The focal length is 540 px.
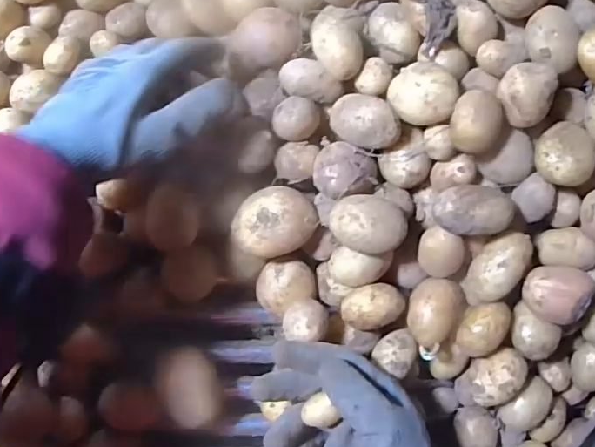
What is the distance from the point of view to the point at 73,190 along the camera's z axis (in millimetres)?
279

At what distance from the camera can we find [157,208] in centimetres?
38.4

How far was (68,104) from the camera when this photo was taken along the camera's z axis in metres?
0.31

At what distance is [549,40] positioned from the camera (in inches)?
12.81

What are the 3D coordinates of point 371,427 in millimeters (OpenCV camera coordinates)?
(50, 128, 323)

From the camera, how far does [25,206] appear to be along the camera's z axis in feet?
0.82

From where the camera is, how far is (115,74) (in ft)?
1.04

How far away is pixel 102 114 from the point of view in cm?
30.1

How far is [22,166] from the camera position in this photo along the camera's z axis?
0.25 m

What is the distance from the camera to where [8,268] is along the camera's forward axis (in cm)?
25.0
